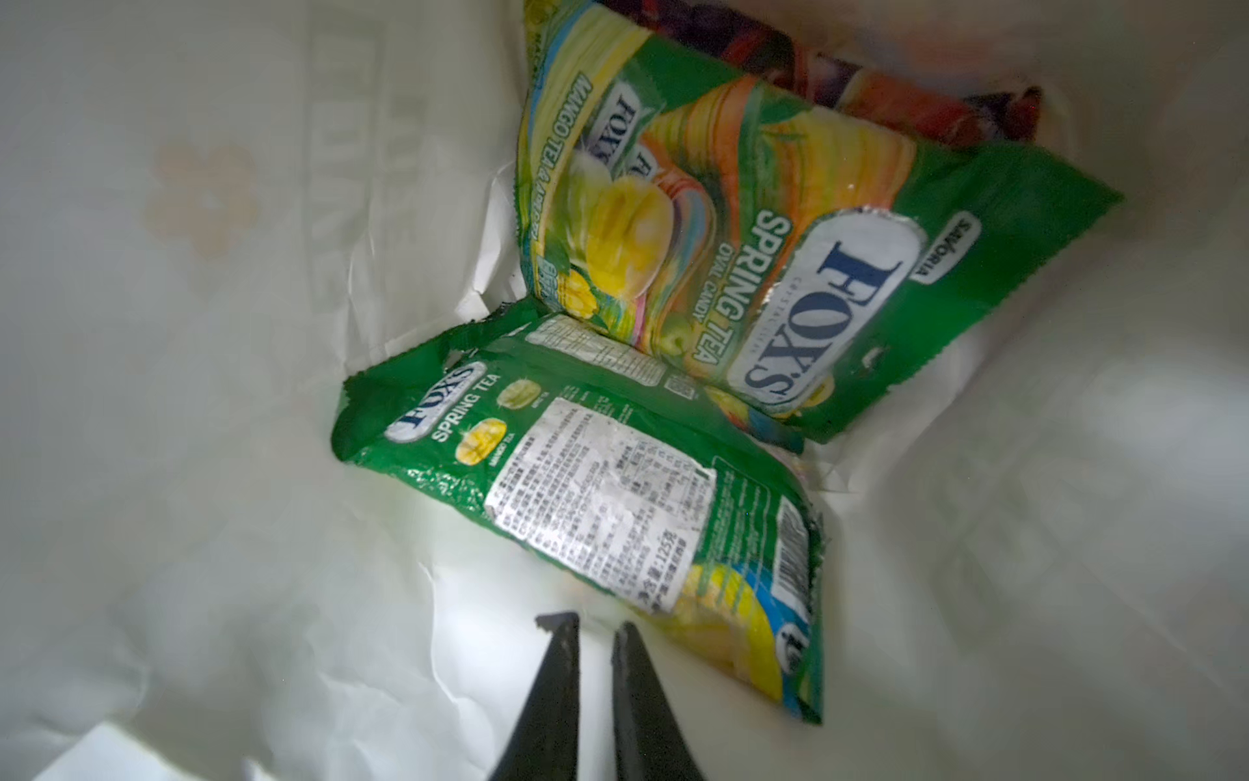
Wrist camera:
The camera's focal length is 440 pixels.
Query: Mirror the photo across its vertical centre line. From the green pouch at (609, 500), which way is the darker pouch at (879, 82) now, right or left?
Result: left
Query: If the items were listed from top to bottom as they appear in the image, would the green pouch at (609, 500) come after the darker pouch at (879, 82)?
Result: yes
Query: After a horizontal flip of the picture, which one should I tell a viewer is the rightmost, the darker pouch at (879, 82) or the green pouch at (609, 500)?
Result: the green pouch
